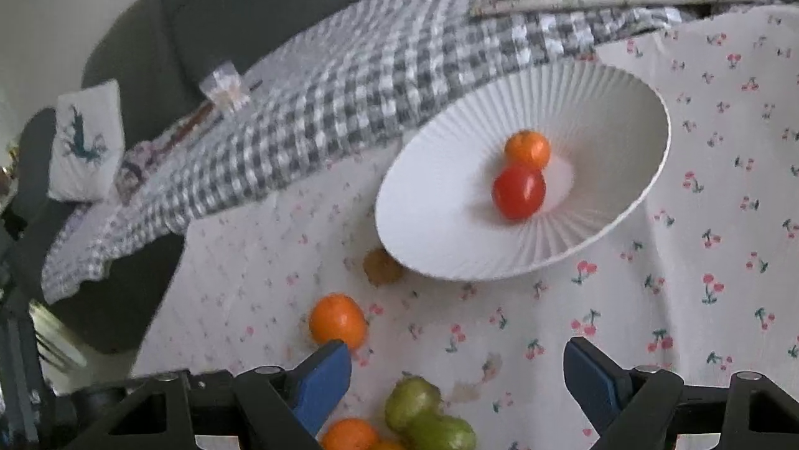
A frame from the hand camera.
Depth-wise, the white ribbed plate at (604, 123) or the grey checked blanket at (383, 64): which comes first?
The white ribbed plate.
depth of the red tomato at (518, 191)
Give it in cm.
Somewhere near 29.7 cm.
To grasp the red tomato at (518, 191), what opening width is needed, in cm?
About 3.8 cm.
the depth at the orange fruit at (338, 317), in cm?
Roughly 29.8 cm.
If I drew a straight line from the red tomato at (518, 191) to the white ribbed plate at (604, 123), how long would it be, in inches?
They're about 3.3 in apart.
